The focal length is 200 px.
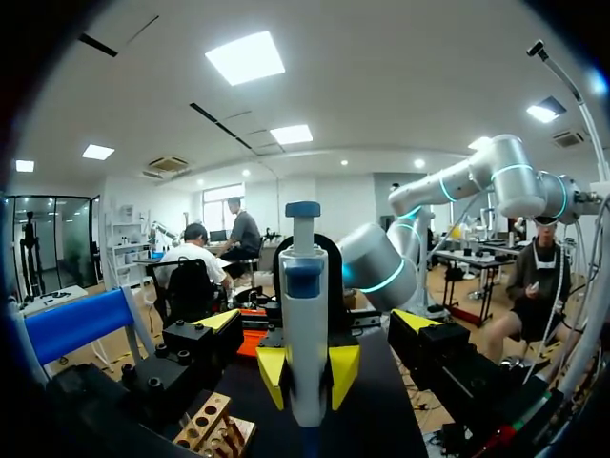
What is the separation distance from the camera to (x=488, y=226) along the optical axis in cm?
344.4

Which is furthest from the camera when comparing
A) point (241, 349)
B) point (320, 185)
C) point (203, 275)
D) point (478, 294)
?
point (320, 185)

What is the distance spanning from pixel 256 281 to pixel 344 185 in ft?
10.82

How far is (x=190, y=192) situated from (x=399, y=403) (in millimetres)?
6904

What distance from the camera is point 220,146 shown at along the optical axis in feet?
9.89

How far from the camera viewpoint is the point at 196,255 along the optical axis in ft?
4.21

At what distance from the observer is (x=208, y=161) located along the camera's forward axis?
3.62 m

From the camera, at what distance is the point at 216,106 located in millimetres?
1827

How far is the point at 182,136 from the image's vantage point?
7.617ft

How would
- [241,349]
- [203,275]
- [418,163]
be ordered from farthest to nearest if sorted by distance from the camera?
[418,163], [203,275], [241,349]

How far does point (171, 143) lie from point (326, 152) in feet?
9.31

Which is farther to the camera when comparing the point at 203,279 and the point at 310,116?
the point at 310,116

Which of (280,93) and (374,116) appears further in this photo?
(374,116)

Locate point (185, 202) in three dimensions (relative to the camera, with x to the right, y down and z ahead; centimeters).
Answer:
(-399.0, -111.3, 527.7)

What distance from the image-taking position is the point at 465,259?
1.70 m

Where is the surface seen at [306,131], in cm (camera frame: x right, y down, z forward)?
(-12.4, -165.2, 280.1)

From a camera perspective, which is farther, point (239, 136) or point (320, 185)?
point (320, 185)

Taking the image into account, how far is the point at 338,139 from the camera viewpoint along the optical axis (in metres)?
3.31

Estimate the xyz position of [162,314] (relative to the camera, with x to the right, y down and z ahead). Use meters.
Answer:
(-1.080, 0.538, 1.065)

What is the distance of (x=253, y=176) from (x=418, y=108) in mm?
4159

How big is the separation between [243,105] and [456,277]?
4476 millimetres

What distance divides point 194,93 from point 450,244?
572.0 cm

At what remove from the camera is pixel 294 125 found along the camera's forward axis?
2.67 meters
